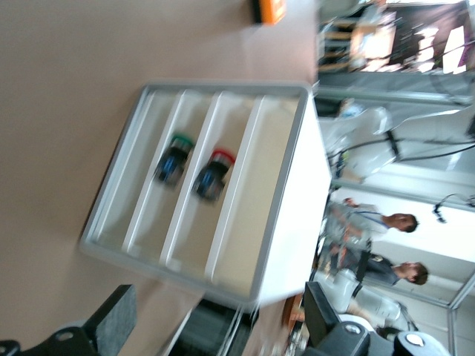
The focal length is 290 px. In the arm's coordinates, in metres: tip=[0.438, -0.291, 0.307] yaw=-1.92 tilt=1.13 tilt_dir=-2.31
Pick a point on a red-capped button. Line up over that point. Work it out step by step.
Red-capped button: at (214, 170)
Where the gripper would land: left of the image
Gap right in the image ≈ 0.216 m
Gap up in the image ≈ -0.035 m
Image right, in the arm's axes = (cos(yaw), sin(yaw)) = (cos(-1.92), sin(-1.92)) = (-0.342, -0.940)
Image up, in the arm's axes = (-sin(yaw), cos(yaw)) = (0.940, -0.342)
Move = gap right × image right + gap up × image up = 0.216 × (-0.342, -0.940) + (-0.035) × (0.940, -0.342) = (-0.107, -0.191) m
New position = tip + move = (0.438, -0.291) + (-0.107, -0.191) = (0.331, -0.482) m
Distance to move = √((-0.107)² + (-0.191)²) = 0.219 m
Already lined up (within 0.02 m)? 0.219 ≥ 0.02, so no
